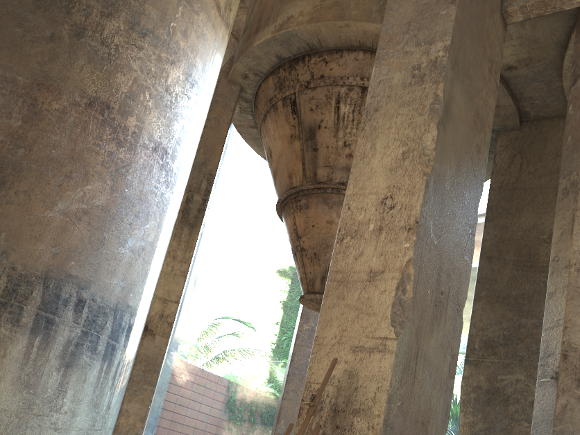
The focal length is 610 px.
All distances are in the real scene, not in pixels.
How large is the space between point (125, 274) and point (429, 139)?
278 inches

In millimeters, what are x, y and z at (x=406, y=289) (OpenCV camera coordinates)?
(772, 474, 3997)

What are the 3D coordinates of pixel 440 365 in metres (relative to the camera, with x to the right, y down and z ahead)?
(1.10, 1.07, 4.34)

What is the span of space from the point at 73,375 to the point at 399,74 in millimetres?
6910

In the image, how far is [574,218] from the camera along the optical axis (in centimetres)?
504

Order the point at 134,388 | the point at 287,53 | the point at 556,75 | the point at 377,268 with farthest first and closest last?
the point at 287,53 → the point at 556,75 → the point at 134,388 → the point at 377,268

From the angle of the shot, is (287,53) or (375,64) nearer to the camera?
(375,64)

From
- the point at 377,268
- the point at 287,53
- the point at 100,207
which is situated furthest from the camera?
the point at 100,207

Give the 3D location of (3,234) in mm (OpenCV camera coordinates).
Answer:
(-4147, 248, 8924)

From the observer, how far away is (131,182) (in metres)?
10.4

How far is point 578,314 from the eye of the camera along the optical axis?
4.69 metres

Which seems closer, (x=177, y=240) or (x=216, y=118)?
(x=177, y=240)

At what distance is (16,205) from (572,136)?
293 inches

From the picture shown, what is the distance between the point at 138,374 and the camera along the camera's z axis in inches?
275

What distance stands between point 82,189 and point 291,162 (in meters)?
3.68

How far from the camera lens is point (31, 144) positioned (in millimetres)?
9511

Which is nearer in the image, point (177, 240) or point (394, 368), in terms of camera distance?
point (394, 368)

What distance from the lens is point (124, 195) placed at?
10292 millimetres

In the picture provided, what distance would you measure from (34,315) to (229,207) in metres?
17.7

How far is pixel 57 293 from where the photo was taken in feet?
29.9

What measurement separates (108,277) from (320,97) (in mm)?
4603

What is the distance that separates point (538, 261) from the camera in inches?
284

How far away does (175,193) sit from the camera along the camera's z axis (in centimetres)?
1181
